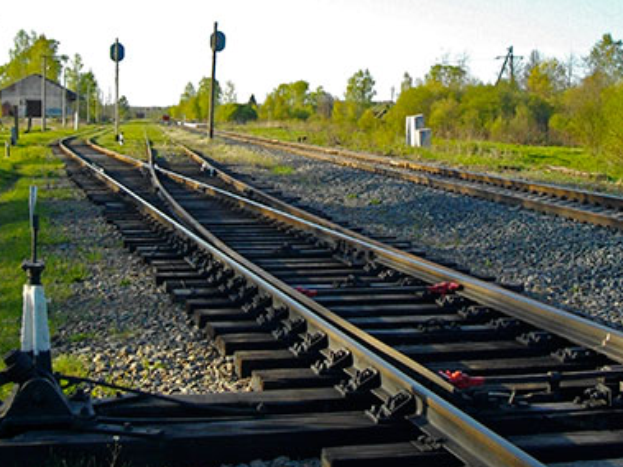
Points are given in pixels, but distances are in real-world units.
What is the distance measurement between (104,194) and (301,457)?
12.6 metres

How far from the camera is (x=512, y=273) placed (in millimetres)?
9259

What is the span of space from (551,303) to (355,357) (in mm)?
2645

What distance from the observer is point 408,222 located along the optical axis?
13.1 metres

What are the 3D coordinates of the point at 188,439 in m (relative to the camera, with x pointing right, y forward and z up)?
(-0.54, 4.22, -0.90)

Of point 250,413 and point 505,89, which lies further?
point 505,89

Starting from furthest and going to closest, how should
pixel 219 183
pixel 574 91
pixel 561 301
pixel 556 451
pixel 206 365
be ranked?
pixel 574 91, pixel 219 183, pixel 561 301, pixel 206 365, pixel 556 451

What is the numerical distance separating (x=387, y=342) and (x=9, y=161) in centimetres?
2408

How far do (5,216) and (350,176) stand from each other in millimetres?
6941

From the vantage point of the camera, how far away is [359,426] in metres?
4.42

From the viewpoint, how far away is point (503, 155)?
1068 inches

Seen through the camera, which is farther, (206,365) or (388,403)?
(206,365)

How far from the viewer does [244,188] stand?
53.0 feet

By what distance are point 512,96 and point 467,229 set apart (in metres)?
32.2

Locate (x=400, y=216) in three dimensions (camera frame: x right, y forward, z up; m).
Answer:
(1.31, 13.76, 0.26)

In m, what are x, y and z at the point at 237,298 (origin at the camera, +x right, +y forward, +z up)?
(-0.57, 7.36, -0.50)

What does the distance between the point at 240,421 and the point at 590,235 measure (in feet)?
24.6

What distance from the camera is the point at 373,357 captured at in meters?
4.91

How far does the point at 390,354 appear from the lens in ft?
17.0

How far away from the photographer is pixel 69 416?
425cm

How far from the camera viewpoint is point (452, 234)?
39.4 feet

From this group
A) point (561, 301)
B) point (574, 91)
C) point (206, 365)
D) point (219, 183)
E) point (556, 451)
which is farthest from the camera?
point (574, 91)
